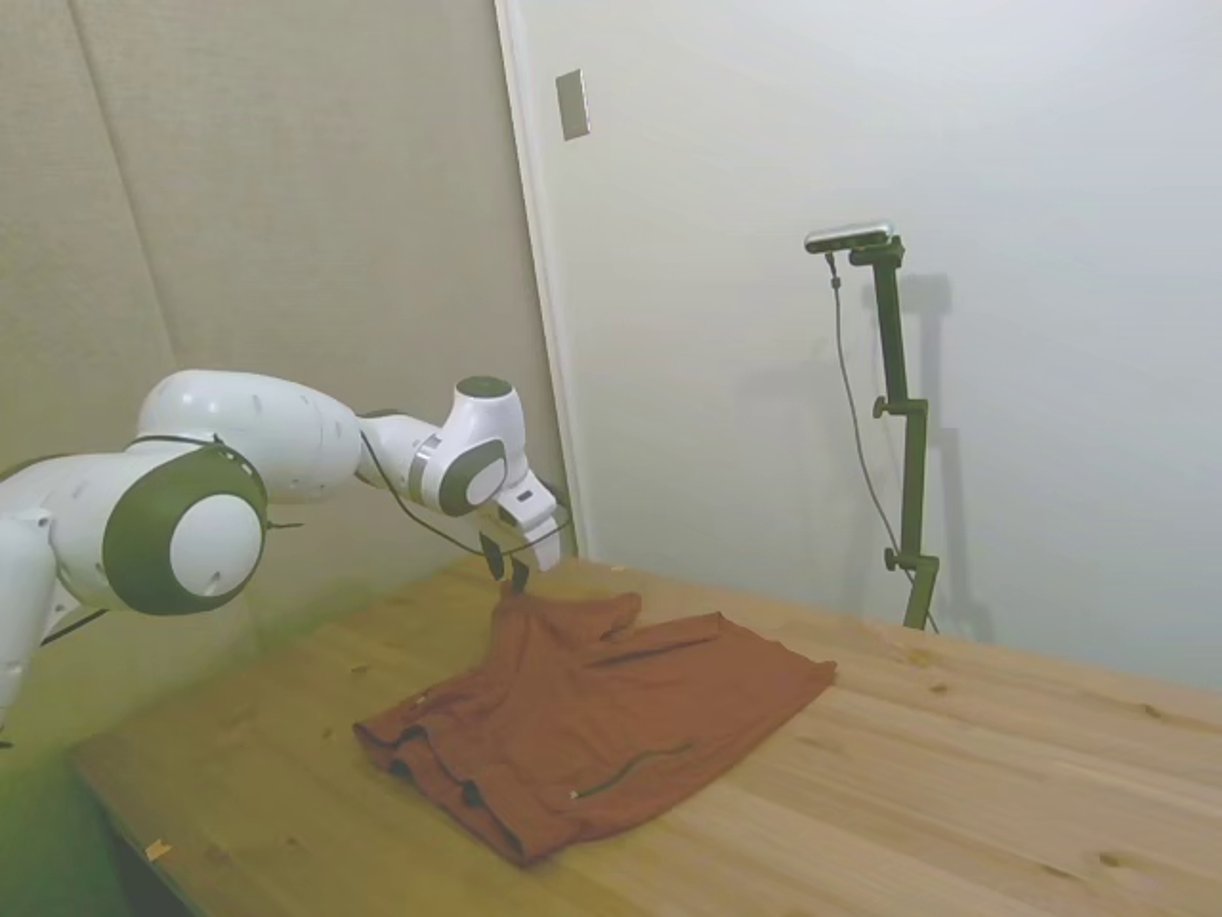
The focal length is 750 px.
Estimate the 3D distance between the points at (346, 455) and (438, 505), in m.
0.209
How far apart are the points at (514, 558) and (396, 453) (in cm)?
25.8
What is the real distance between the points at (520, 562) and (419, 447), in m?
0.264
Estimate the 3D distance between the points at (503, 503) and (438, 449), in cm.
13.4
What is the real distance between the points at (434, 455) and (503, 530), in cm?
20.1
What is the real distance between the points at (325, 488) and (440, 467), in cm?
20.0
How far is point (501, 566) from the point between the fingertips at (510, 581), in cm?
2.7
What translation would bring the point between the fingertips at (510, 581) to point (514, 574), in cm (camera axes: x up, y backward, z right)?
1.9, 4.8, 1.2
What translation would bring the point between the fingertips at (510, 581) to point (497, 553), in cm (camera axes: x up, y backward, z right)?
4.6, 2.4, -1.6
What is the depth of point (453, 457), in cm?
84.6
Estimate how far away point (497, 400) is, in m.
0.884
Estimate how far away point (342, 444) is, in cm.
65.0
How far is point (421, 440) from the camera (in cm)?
86.8
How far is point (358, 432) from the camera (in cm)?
67.3
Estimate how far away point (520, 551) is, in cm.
100.8
